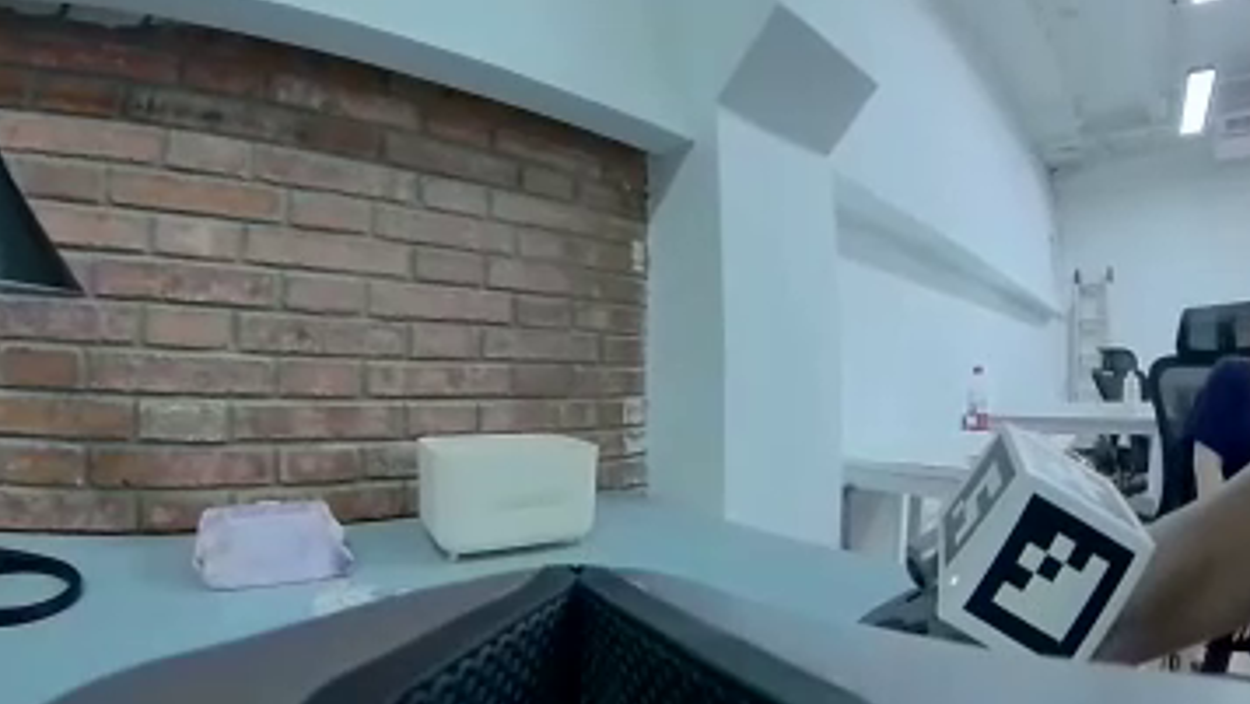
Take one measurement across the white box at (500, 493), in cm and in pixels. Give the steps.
Actual span ~ 20.4 cm
Edge pixels: (420, 498), (591, 488)
Apparent span = sqrt((591 - 420)**2 + (498 - 488)**2) = 171 px
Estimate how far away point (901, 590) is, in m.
0.458
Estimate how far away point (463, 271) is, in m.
0.807
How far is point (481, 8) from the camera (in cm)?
70.4
